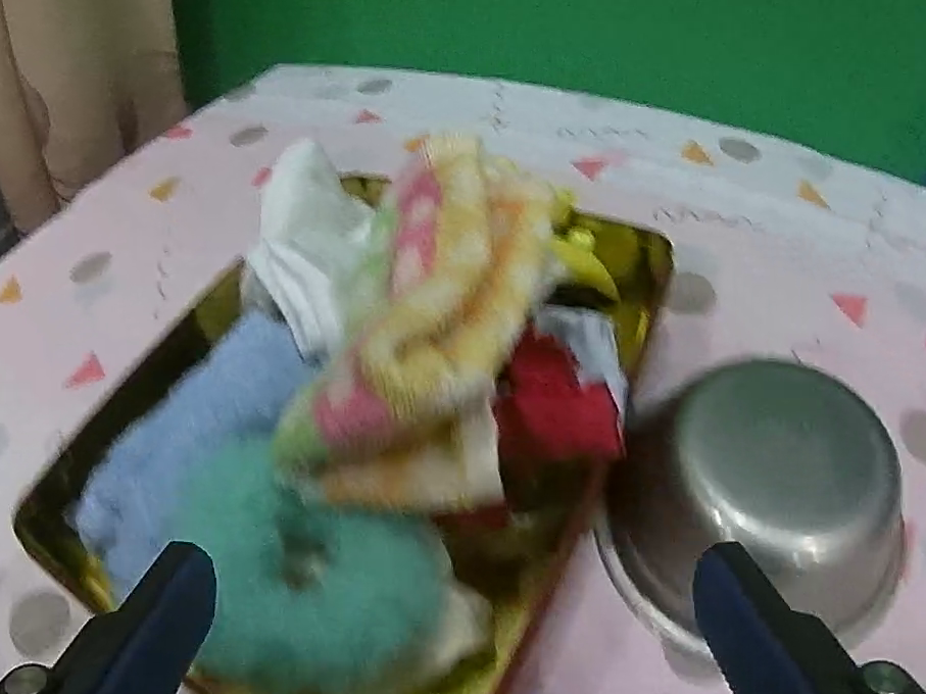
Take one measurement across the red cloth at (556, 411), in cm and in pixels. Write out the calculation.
True size ≈ 3.4 cm
Edges: (554, 339), (559, 460)
Size in the image = √((559 - 554)² + (460 - 339)²) = 121 px
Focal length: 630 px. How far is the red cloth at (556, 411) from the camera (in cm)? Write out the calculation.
Distance = focal length × true size / size in the image = 630 × 3.4 / 121 = 17.7 cm
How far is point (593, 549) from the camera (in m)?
0.22
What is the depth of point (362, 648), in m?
0.15
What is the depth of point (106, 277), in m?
0.35
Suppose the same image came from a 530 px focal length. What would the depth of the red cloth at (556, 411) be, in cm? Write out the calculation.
Distance = focal length × true size / size in the image = 530 × 3.4 / 121 = 14.9 cm
